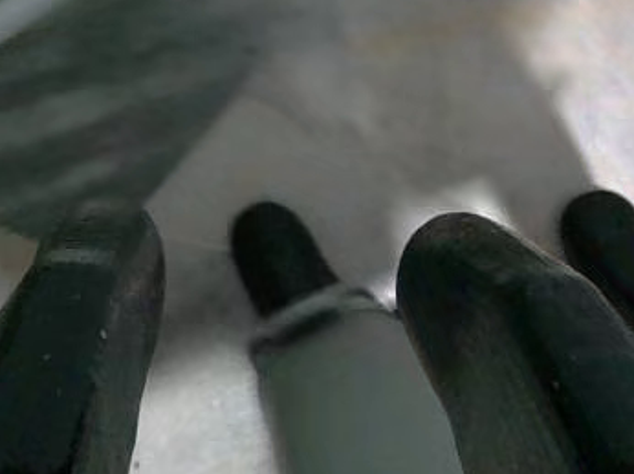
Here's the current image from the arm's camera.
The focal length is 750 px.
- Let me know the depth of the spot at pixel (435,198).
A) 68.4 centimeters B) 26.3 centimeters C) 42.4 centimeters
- A
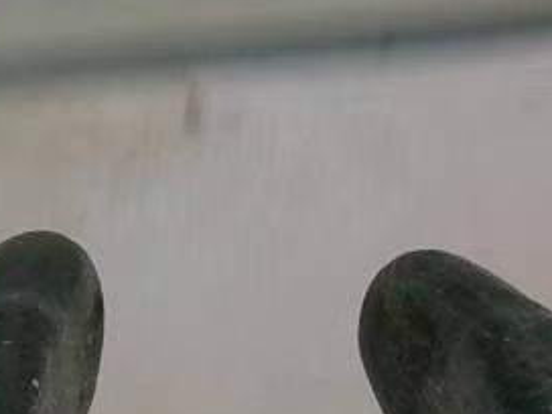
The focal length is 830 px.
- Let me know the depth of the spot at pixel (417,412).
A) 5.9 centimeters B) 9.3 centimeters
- B
